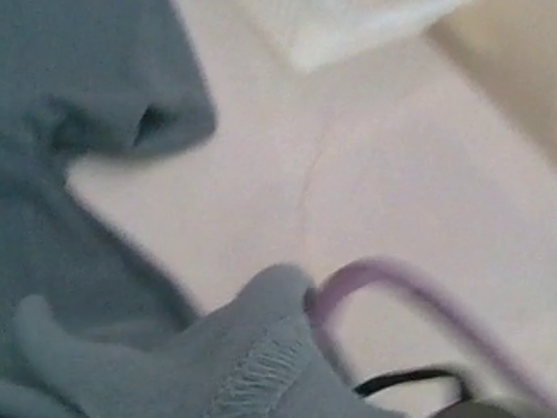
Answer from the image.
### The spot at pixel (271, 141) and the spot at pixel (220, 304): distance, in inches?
Around 5.8 in

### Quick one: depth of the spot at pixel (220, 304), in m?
Around 0.440 m

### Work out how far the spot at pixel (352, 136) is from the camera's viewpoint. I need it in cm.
Around 56.2 cm

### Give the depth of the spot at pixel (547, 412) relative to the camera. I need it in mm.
Around 484 mm

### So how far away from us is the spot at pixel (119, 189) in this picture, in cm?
Around 45.9 cm

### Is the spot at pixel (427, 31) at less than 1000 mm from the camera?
Yes

